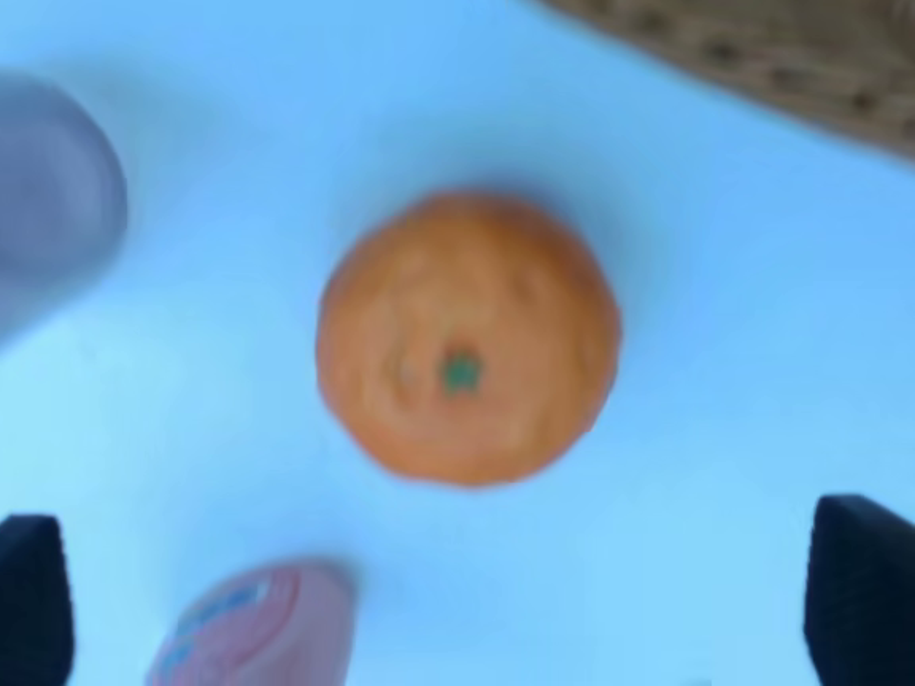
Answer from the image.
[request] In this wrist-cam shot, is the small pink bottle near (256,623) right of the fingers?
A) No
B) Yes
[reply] A) No
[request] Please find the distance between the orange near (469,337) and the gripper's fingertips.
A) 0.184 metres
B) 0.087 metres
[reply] B) 0.087 metres
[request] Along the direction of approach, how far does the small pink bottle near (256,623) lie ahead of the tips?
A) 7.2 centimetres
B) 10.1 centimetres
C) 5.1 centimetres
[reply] B) 10.1 centimetres
